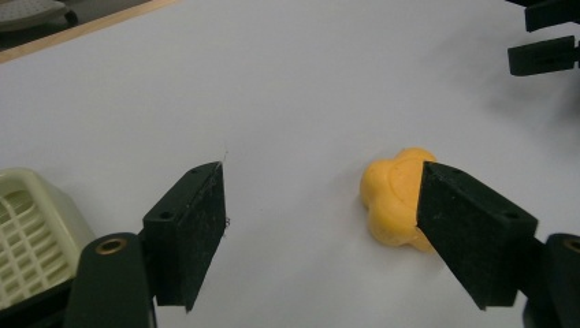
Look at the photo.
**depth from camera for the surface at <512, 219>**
Around 6.6cm.

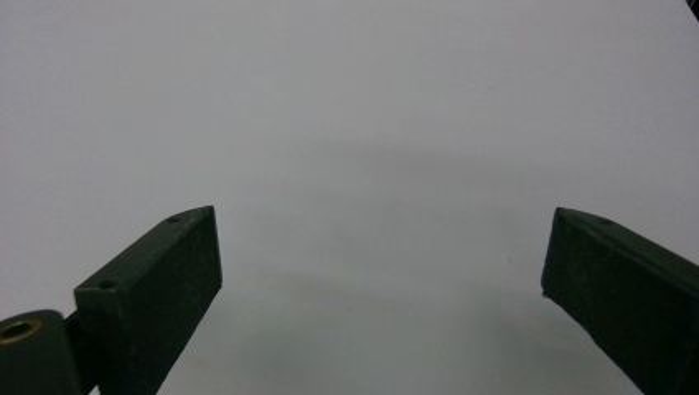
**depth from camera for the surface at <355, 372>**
Around 10.4cm.

